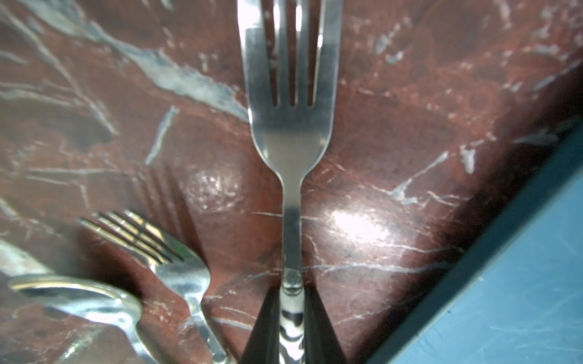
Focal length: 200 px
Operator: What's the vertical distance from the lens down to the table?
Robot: 60 mm
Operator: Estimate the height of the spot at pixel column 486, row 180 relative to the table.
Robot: 0 mm
